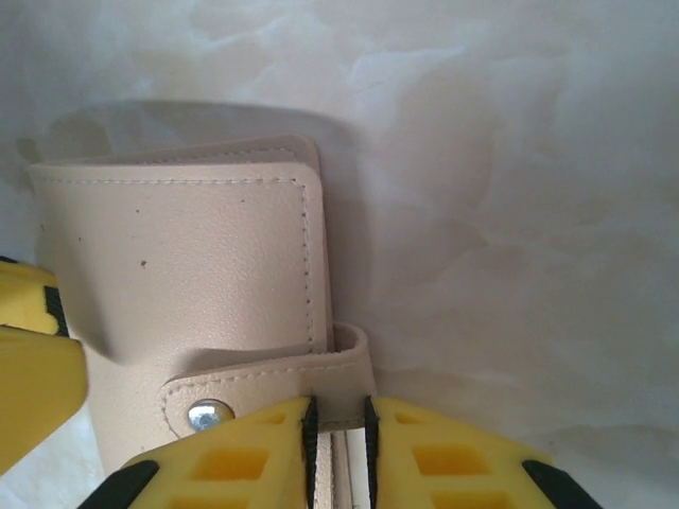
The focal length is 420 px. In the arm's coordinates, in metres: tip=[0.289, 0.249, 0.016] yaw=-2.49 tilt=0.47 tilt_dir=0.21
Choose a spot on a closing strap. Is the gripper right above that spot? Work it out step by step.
Closing strap: pixel (276, 387)
Spot straight below the gripper: (342, 416)
Error right in the image: about -0.011 m
Error up in the image: about 0.011 m
Image right, in the arm's axes = (cos(yaw), sin(yaw)) = (cos(-2.49), sin(-2.49)) = (-0.795, -0.606)
Image up, in the arm's axes = (-sin(yaw), cos(yaw)) = (0.606, -0.795)
Move = error right * image right + error up * image up = -0.011 * (-0.795, -0.606) + 0.011 * (0.606, -0.795) = (0.015, -0.002) m
New position = tip + move = (0.289, 0.249) + (0.015, -0.002) = (0.304, 0.247) m
Length of the move = sqrt(0.015^2 + (-0.002)^2) = 0.015 m
Lined up (within 0.02 m)? 0.015 < 0.02, so yes
